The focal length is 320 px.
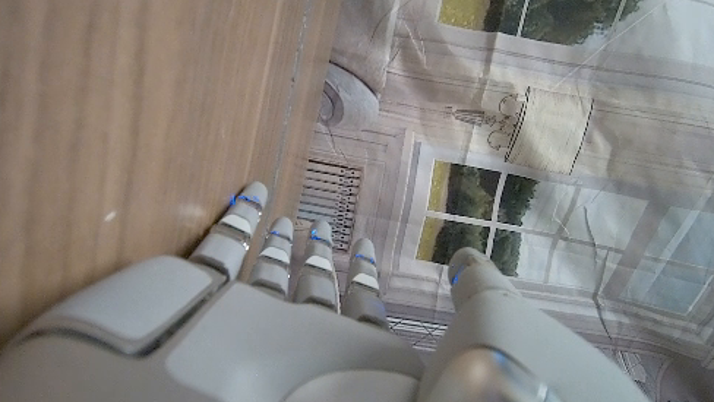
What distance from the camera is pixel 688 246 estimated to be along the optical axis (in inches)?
22.88

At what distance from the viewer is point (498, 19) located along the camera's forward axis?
0.541m

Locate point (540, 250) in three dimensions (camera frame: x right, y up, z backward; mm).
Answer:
(332, -87, -612)

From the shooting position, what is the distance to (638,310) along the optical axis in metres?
0.622

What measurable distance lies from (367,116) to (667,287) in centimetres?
59.7

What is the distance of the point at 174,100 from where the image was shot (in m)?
0.098

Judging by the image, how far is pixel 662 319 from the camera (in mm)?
619

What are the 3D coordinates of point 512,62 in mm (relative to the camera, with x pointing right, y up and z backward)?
(240, 197, -547)

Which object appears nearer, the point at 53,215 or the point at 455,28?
the point at 53,215

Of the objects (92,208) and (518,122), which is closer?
(92,208)

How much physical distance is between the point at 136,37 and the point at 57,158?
0.033 meters

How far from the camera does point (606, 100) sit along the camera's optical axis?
0.553 meters

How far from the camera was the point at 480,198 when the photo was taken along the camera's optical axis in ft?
1.931

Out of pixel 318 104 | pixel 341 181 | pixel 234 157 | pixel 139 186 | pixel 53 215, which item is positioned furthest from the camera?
pixel 341 181

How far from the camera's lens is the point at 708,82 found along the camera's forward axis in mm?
538

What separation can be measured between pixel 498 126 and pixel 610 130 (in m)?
0.173

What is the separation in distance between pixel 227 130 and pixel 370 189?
427 millimetres

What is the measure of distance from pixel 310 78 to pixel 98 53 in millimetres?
322

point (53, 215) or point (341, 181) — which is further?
point (341, 181)

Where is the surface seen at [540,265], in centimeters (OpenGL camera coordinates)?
(33.4, -11.2, -61.4)

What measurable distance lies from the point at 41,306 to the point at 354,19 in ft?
1.868

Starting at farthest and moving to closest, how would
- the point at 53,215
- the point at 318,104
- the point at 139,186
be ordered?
1. the point at 318,104
2. the point at 139,186
3. the point at 53,215

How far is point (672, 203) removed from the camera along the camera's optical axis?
1.872 ft
